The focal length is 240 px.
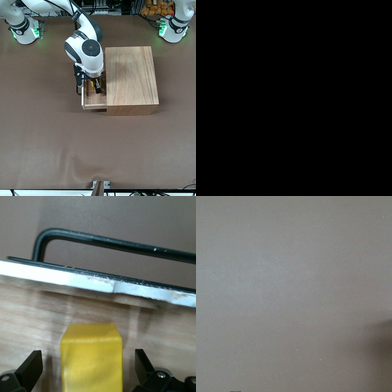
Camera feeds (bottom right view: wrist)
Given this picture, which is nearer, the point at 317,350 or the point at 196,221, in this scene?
the point at 317,350

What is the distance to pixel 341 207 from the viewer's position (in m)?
0.62

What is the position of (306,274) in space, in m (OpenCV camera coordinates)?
(0.034, -0.048, 0.630)

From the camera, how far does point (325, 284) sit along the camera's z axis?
623mm

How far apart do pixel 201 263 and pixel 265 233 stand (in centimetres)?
18.3

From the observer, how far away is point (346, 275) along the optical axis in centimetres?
61.5

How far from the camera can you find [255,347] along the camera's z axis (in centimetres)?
64.9

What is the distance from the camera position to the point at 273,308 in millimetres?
642

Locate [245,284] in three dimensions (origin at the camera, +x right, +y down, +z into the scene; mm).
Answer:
(-124, -22, 652)

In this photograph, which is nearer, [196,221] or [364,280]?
[364,280]

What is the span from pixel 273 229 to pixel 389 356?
1.468ft

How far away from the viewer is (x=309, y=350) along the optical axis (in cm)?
62.8

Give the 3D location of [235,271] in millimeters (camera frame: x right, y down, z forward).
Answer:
(-149, -57, 656)

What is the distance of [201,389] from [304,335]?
31.7cm

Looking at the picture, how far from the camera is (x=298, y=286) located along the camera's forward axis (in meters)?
0.63

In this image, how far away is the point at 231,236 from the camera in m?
0.66

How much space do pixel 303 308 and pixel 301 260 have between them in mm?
123

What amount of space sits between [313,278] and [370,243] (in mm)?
170

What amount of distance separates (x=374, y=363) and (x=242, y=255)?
0.45 meters

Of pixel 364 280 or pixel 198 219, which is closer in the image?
pixel 364 280

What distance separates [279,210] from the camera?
25.19 inches
